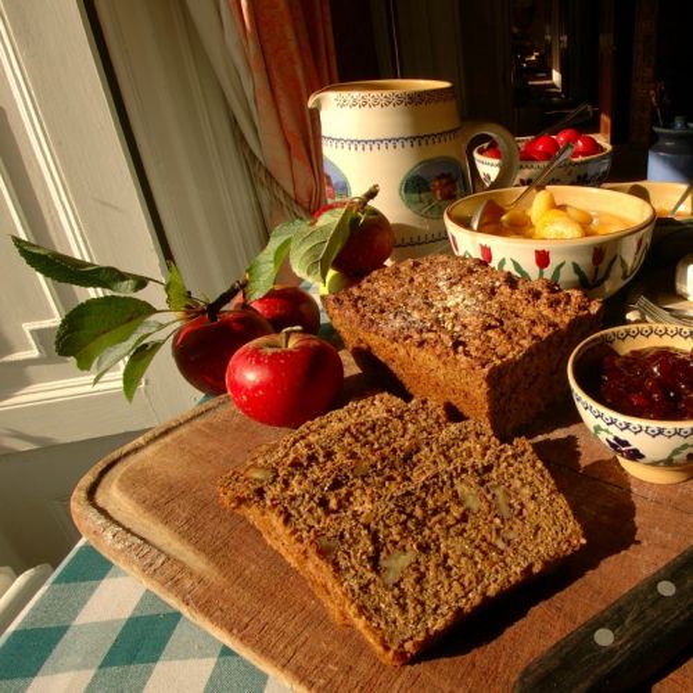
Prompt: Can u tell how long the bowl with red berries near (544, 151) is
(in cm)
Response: 12 cm

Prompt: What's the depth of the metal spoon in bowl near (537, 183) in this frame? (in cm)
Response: 68 cm

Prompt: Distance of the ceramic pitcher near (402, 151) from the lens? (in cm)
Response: 70 cm

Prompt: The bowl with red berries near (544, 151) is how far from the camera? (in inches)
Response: 31 in

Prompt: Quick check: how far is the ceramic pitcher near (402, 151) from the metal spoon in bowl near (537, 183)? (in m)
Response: 0.11 m

